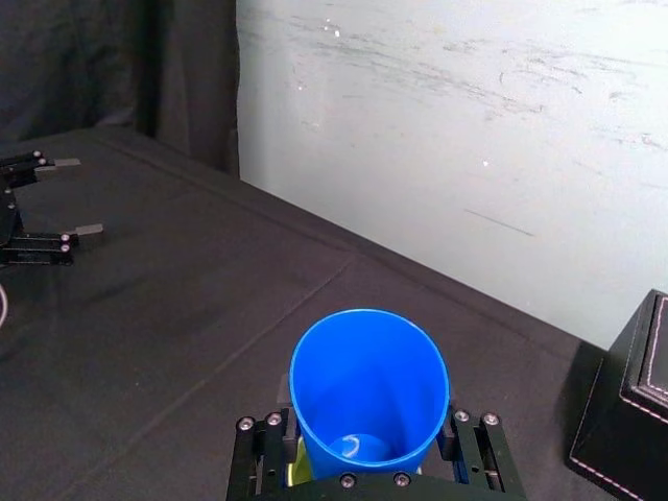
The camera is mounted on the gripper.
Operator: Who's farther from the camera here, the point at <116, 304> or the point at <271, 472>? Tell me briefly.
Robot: The point at <116, 304> is more distant.
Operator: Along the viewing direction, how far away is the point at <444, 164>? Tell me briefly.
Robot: I'd say 68.8 centimeters.
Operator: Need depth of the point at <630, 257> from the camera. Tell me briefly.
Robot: The camera is 57.0 centimeters from the point at <630, 257>.
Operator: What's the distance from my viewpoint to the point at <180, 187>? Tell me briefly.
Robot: The camera is 59.0 centimeters from the point at <180, 187>.
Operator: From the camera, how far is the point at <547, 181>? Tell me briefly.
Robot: I'd say 59.7 centimeters.
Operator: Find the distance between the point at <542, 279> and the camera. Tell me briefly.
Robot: Looks like 66.4 centimeters.
